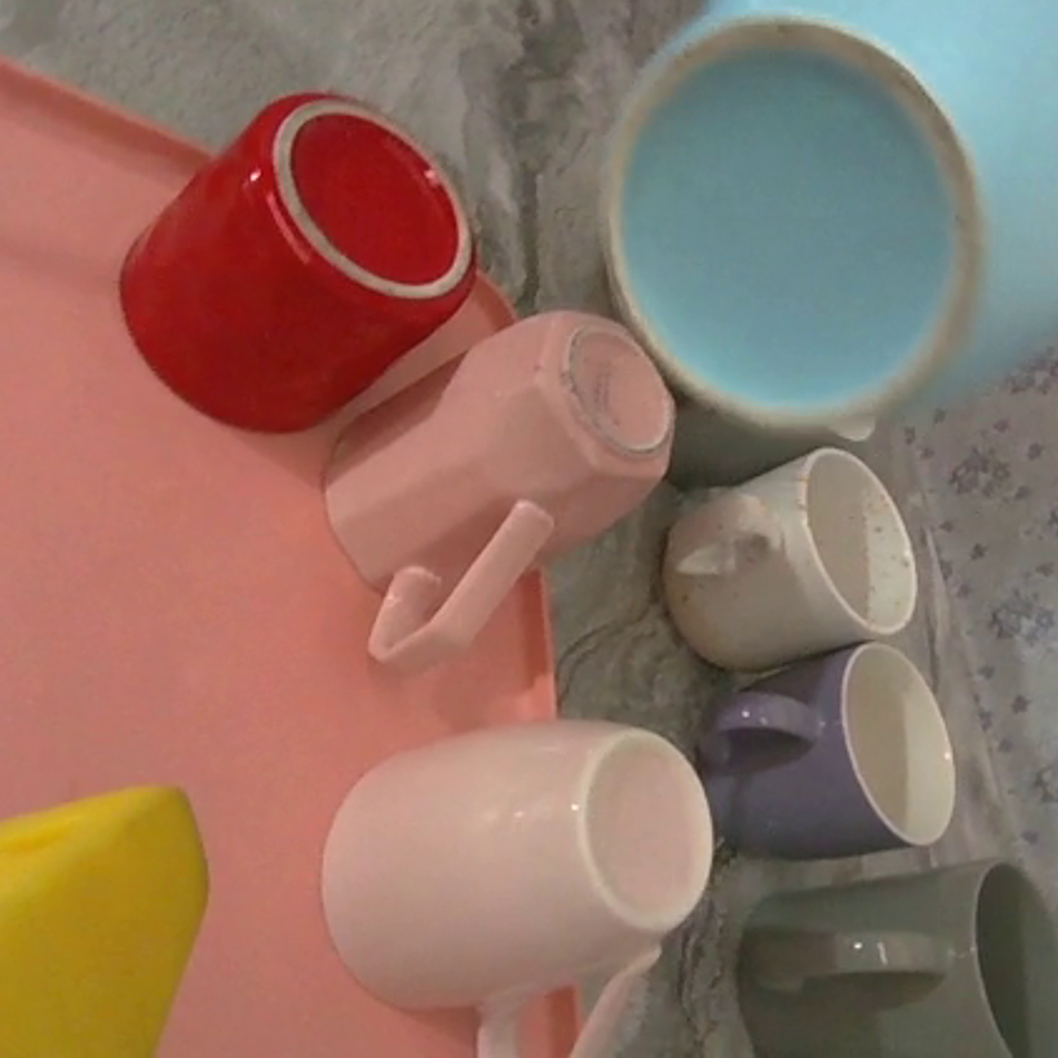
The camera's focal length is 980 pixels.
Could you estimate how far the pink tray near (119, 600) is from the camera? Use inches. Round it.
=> Approx. 11 in
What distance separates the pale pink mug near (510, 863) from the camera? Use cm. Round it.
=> Approx. 26 cm
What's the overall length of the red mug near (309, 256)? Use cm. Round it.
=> Approx. 11 cm
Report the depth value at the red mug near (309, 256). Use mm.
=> Approx. 278 mm
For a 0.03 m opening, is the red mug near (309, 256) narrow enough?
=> No
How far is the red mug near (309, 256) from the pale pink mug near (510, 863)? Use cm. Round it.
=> Approx. 18 cm
